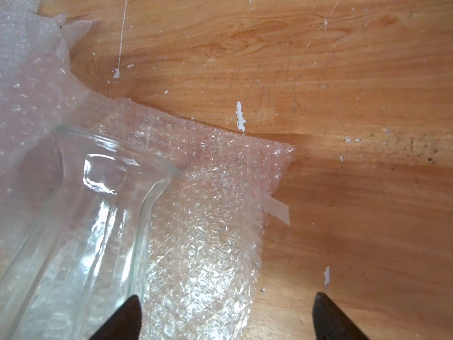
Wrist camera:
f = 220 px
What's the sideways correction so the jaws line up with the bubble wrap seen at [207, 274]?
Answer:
left 0.019m
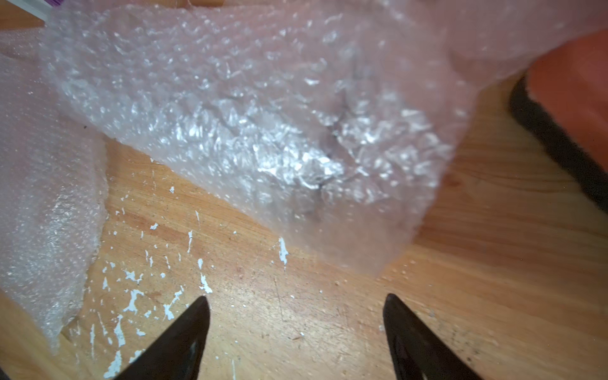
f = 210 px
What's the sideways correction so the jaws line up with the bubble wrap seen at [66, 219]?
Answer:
left 0.316m
